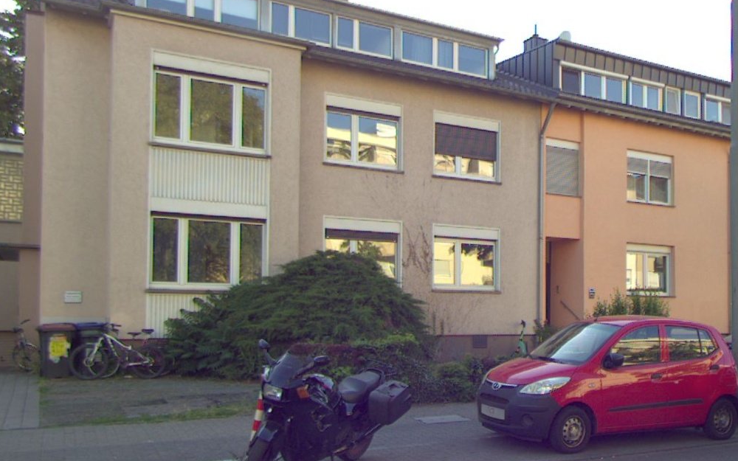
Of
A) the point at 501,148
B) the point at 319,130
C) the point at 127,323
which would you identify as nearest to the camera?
the point at 127,323

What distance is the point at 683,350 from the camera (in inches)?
358

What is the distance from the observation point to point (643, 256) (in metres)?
25.5

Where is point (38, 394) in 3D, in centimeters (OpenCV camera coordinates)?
(-527, 257, 1233)

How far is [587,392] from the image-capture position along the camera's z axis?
8.02 meters

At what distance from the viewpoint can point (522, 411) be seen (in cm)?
789

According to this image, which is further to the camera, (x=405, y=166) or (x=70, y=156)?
(x=405, y=166)

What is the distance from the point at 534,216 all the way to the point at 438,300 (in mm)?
4181

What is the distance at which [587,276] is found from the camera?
73.6 ft

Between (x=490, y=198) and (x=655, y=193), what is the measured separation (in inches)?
283

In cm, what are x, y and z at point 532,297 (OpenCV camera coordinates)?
(499, 195, 2160)

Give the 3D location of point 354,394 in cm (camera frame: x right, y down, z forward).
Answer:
(-14, 160, 733)

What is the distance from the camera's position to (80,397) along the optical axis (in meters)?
12.0

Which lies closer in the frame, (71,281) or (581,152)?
(71,281)

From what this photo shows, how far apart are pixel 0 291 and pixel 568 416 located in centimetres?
2366

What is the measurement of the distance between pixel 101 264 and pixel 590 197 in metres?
14.3

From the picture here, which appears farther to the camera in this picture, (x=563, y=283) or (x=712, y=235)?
(x=712, y=235)

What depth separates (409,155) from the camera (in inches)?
804

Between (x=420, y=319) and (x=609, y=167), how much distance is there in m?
10.1

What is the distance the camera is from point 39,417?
10.0 m

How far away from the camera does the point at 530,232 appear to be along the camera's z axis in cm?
2177

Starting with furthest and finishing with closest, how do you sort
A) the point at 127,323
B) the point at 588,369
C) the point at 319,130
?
the point at 319,130 → the point at 127,323 → the point at 588,369

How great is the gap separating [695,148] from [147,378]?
64.6 feet
